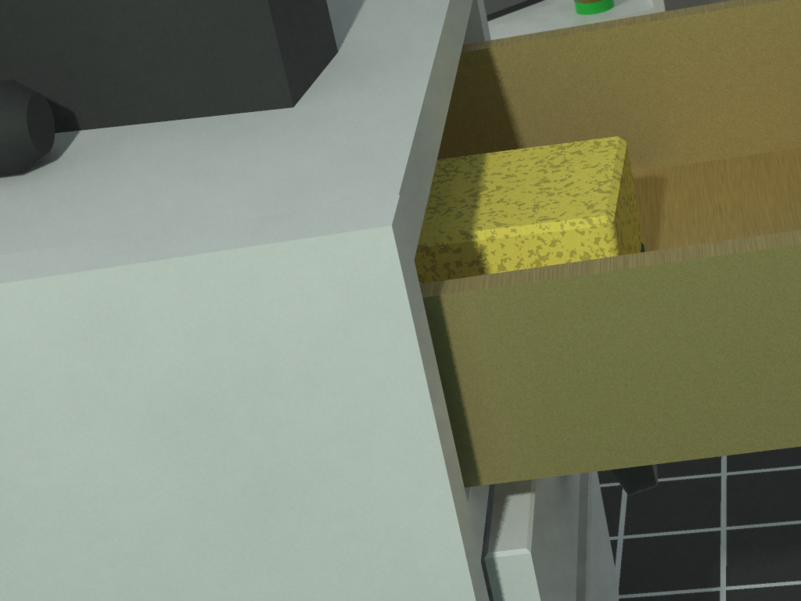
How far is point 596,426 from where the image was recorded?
1.532 ft

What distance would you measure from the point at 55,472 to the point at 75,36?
0.127 metres

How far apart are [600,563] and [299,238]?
276 mm

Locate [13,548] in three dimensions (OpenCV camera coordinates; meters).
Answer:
(-0.095, 0.061, 0.467)

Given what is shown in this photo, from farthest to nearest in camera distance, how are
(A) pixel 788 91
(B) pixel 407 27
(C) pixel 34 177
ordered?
(A) pixel 788 91 → (B) pixel 407 27 → (C) pixel 34 177

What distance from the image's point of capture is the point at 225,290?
1.408 ft

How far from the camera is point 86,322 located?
43.7cm

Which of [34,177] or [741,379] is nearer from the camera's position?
[741,379]

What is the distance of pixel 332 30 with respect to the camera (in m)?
0.540

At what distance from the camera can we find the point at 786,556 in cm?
89.7

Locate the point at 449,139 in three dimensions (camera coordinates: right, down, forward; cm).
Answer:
(1.6, -5.4, 63.5)

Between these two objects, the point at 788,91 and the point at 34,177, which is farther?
the point at 788,91

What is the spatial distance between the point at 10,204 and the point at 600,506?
0.939 feet

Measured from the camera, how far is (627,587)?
90.0cm

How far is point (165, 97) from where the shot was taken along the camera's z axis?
1.691 feet

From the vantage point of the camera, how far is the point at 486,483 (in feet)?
1.566

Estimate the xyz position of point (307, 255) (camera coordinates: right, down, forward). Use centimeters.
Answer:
(-2.1, -1.0, 42.3)

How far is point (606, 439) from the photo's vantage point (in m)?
0.468

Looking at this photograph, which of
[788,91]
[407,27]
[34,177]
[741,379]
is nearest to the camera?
[741,379]

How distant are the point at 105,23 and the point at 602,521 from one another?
0.927 ft

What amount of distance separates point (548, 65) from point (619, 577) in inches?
14.21

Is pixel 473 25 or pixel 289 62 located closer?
pixel 289 62

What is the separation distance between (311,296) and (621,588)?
50.8cm
